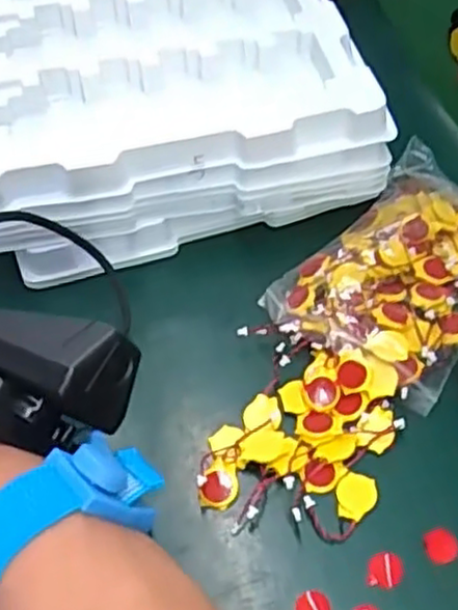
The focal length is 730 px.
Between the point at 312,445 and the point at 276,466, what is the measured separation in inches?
0.86

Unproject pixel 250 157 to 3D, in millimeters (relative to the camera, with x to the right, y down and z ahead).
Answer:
(13, -85, 419)

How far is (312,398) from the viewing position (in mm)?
389

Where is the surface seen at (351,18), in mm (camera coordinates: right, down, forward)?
(104, -243, 613)

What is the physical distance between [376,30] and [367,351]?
0.349 m

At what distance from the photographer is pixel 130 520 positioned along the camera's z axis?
20.9 centimetres

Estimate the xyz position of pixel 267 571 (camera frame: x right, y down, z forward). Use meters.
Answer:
(0.018, 0.126, 0.342)

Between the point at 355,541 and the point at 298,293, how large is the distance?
0.143 metres

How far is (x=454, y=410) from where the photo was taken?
385 mm

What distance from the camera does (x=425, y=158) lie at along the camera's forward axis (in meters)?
0.454

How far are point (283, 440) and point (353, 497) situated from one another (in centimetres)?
4.5

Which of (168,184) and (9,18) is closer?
(168,184)

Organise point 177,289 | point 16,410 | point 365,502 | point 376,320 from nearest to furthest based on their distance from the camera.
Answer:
point 16,410
point 365,502
point 376,320
point 177,289

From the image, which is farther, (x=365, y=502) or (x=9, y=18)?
(x=9, y=18)

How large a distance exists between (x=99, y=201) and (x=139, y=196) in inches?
0.93

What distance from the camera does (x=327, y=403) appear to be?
38.7 centimetres

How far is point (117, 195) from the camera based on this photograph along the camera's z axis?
418 millimetres

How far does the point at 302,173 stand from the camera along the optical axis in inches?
16.86

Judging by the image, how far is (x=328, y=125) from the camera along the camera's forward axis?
1.352 ft

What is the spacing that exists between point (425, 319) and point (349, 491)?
0.364 ft

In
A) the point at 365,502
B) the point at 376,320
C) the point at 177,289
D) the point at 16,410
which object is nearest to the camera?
the point at 16,410

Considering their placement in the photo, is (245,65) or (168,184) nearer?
(168,184)

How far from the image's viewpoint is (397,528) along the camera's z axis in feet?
1.149
